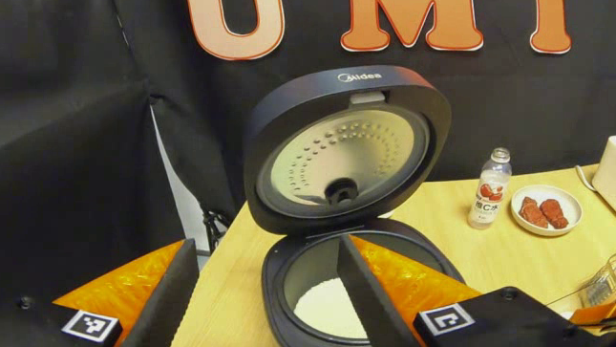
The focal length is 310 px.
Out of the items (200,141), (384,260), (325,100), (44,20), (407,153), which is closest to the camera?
(384,260)

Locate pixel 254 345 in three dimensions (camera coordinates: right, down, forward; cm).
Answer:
(-6.8, 31.5, 40.9)

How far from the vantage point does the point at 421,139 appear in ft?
1.06

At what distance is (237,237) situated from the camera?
67.6 centimetres

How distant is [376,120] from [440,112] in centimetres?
6.9

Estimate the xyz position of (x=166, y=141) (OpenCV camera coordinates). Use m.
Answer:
(-0.528, -0.121, 1.048)

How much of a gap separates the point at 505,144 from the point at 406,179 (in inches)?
20.06

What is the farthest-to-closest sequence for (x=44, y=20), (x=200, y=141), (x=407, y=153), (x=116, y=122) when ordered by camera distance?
(x=200, y=141) → (x=116, y=122) → (x=44, y=20) → (x=407, y=153)

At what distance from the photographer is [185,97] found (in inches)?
38.39

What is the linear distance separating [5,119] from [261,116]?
0.62 meters

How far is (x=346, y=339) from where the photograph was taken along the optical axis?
0.888ft

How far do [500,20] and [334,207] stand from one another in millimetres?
622

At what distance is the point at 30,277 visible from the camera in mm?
487

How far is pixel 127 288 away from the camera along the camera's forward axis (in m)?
0.09

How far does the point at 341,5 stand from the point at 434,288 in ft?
2.32

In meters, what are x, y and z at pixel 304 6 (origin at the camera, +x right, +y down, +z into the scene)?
(0.004, -0.454, 0.633)

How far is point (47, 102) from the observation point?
525 mm

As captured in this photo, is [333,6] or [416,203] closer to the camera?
[333,6]

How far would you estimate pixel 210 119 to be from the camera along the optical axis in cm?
103.0

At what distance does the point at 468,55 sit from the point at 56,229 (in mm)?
1145

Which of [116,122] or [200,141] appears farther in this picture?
[200,141]

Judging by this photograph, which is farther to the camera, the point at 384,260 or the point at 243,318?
the point at 243,318

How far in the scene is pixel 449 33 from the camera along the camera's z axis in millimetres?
584
